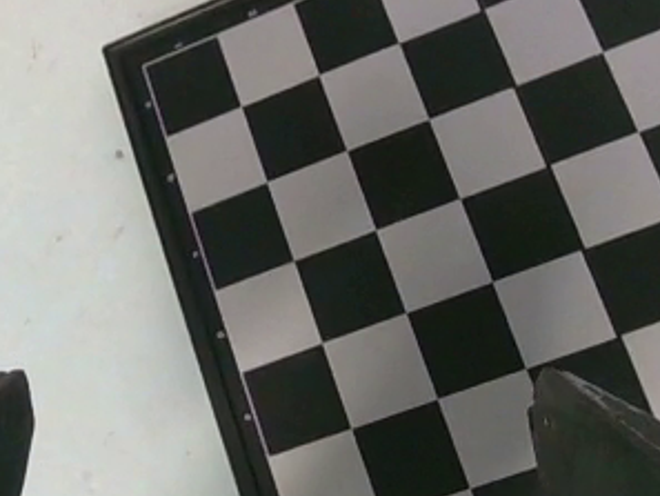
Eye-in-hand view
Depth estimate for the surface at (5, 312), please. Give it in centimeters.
In this image, the depth of the surface at (5, 312) is roughly 39.1 cm.
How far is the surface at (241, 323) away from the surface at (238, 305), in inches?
The 3D distance between the surface at (241, 323) and the surface at (238, 305) comes to 0.3 in.
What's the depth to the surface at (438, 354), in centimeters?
The depth of the surface at (438, 354) is 33.8 cm.
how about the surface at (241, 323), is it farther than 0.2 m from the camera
Yes
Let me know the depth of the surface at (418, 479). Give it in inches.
In this image, the depth of the surface at (418, 479) is roughly 13.0 in.
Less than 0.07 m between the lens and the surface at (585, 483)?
No
